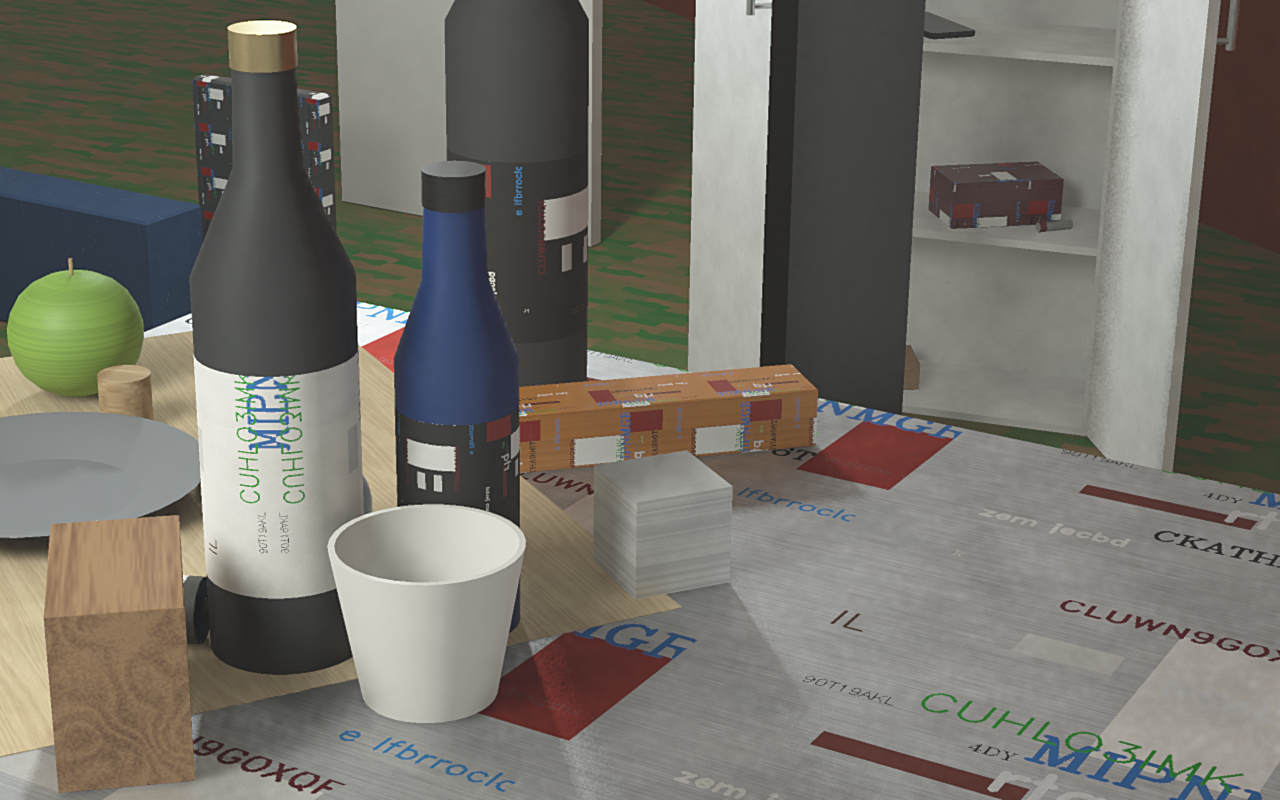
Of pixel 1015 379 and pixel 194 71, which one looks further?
pixel 194 71

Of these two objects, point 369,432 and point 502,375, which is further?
point 369,432

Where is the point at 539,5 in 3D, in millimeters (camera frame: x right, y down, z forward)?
(-59, -233, 1354)

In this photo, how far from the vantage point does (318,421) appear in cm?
104.7

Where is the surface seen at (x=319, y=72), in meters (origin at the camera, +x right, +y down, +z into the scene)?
(-0.720, -0.735, 5.139)

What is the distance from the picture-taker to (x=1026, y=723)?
1050mm

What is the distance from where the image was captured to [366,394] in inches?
56.75

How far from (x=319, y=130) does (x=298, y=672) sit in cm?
251.7

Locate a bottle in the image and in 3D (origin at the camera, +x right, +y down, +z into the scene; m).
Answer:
(457, 363), at (-0.085, -0.017, 1.067)

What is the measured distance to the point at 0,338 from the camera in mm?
3407

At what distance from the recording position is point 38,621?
113.4 centimetres

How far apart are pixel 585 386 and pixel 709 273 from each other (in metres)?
1.78

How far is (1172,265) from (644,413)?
1569 mm

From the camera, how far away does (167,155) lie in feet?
14.53

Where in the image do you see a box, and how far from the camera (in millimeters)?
[665,417], 1335 millimeters

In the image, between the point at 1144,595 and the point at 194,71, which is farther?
the point at 194,71

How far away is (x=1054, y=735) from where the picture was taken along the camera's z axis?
1.04 m

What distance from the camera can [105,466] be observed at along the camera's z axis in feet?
4.31

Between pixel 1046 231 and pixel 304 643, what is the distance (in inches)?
84.16
